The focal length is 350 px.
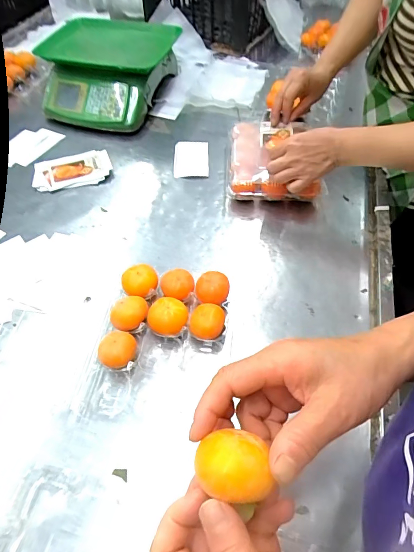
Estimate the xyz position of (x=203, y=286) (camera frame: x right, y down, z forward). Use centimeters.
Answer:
(-0.5, 1.5, 48.6)

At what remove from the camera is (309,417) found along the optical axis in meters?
0.217

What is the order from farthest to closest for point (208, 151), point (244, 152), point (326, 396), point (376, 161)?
1. point (208, 151)
2. point (244, 152)
3. point (376, 161)
4. point (326, 396)

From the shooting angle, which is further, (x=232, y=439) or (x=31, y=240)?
(x=31, y=240)

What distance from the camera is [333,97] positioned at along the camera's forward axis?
2.829ft

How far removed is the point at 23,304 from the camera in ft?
1.702

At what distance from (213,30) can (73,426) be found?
1.136 meters

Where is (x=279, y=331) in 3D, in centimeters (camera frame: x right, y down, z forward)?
(9.9, 7.6, 48.7)

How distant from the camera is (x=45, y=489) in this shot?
14.64 inches

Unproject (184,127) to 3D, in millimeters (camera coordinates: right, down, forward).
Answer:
(-51, -336, 801)

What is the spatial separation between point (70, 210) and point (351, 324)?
1.669 ft

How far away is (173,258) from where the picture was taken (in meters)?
0.574

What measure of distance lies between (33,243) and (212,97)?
54.2 cm

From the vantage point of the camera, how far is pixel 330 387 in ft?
0.731

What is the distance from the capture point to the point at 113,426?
41.1 centimetres

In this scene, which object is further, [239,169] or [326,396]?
[239,169]

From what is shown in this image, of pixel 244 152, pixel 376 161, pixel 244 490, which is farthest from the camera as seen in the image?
pixel 244 152

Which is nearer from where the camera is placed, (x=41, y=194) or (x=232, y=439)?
(x=232, y=439)

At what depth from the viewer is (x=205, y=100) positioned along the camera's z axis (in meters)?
0.846

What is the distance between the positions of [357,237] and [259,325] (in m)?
0.241

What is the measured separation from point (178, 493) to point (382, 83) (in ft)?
2.124

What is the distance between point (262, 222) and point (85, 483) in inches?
17.86

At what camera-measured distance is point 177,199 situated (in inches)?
25.96
